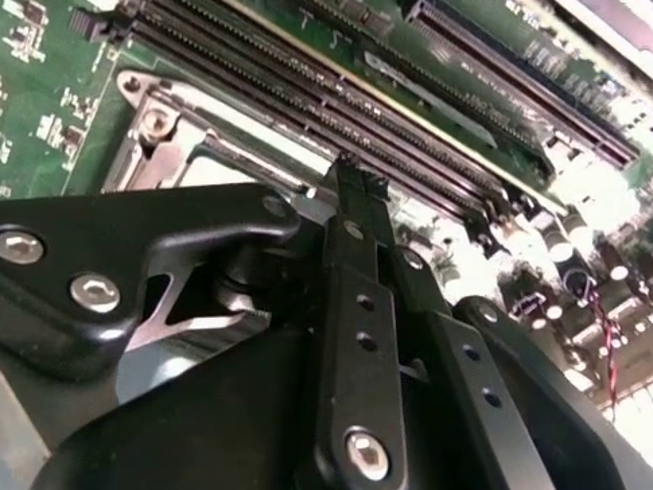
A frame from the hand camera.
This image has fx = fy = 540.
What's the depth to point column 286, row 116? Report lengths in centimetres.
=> 16.8 centimetres
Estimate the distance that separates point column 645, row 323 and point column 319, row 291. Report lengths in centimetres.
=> 17.3 centimetres
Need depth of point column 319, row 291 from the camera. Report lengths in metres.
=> 0.096 metres
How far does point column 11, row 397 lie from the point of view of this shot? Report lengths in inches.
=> 2.6 inches
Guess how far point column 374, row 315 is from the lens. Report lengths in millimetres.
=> 90 millimetres
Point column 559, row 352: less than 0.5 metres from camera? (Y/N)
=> Y
